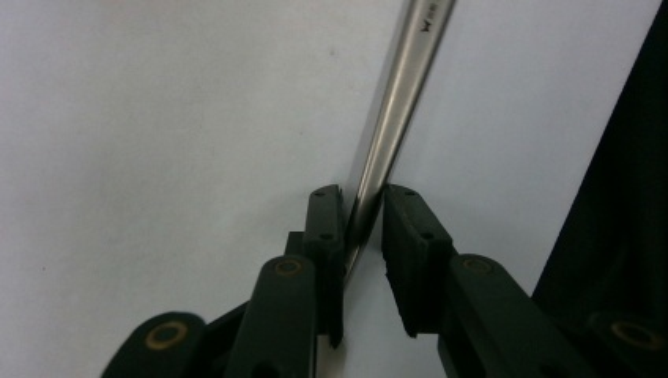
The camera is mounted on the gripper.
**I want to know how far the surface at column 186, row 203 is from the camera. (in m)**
Roughly 0.110 m.

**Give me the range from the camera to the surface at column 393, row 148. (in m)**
Maybe 0.107 m.

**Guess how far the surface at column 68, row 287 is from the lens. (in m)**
The surface at column 68, row 287 sits about 0.113 m away.

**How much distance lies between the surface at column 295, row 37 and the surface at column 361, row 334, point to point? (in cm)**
Roughly 9.9 cm.

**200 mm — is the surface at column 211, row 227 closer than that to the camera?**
yes

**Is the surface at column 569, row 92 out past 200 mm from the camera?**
no

